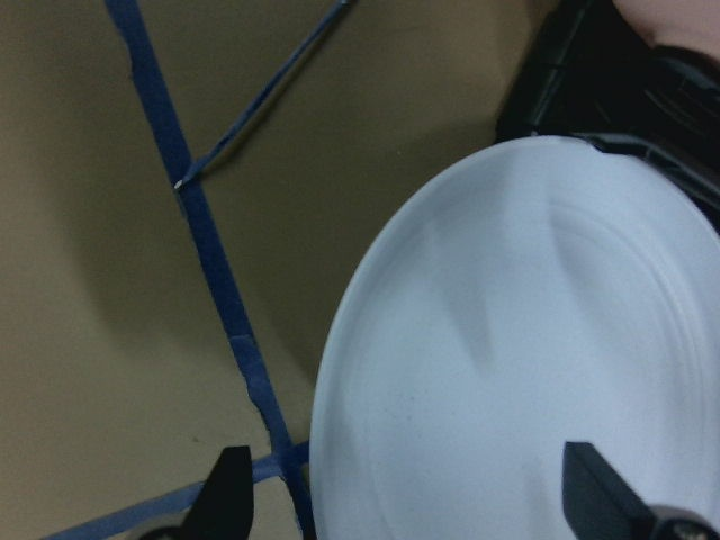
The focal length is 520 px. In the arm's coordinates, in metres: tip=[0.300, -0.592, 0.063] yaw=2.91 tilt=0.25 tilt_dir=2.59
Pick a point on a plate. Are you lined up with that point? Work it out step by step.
Plate: at (531, 309)
Going straight down, the gripper lands at: (377, 413)
Error right in the image ~ 0.068 m
Error up in the image ~ 0.030 m
Image right, in the arm's axes = (cos(yaw), sin(yaw)) = (cos(2.91), sin(2.91)) = (-0.973, 0.230)
Image up, in the arm's axes = (-sin(yaw), cos(yaw)) = (-0.230, -0.973)
Move = error right * image right + error up * image up = 0.068 * (-0.973, 0.230) + 0.030 * (-0.230, -0.973) = (-0.073, -0.014) m
Target = tip + move = (0.300, -0.592) + (-0.073, -0.014) = (0.227, -0.606) m
Length of the move = sqrt((-0.073)**2 + (-0.014)**2) = 0.074 m
Lined up (within 0.02 m)? 0.074 >= 0.02, so no
